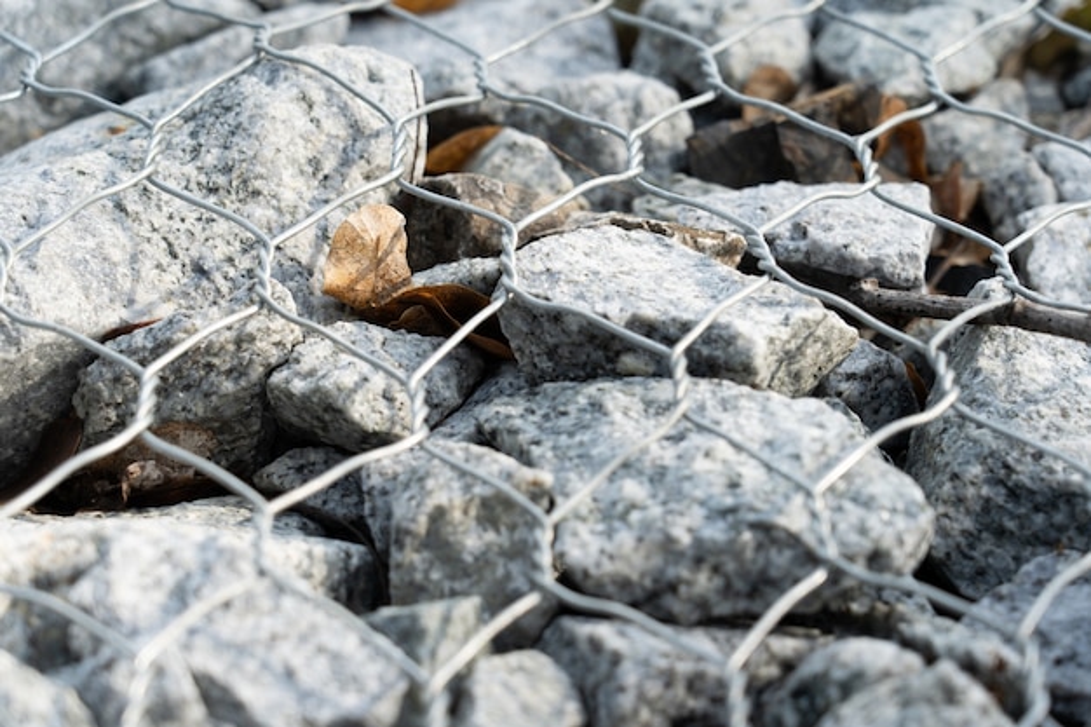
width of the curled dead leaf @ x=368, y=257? 0.025 m
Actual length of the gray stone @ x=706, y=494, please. 0.114 m
